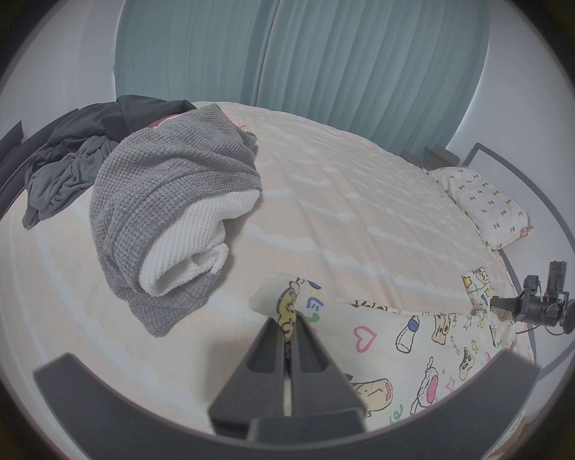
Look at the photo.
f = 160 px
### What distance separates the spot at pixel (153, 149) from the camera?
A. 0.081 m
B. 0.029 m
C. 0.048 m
A

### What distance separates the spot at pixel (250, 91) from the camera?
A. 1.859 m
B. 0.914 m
B

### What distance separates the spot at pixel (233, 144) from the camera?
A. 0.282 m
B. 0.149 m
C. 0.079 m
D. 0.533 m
B

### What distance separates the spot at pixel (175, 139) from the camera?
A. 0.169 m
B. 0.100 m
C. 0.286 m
B

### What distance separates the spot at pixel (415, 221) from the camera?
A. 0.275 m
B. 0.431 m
A

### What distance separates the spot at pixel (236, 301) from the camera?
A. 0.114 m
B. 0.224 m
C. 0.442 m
A

